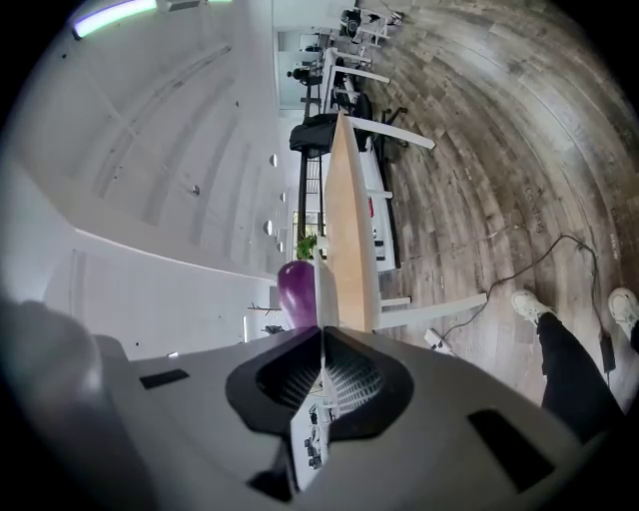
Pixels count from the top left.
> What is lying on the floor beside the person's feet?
A black cable
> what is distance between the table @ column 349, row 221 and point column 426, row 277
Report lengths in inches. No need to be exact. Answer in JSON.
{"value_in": 33}
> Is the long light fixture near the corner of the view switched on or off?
Switched on
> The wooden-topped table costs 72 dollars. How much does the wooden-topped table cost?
72 dollars
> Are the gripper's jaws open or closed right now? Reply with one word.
Closed
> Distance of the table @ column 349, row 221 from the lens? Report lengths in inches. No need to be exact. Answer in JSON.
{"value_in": 23}
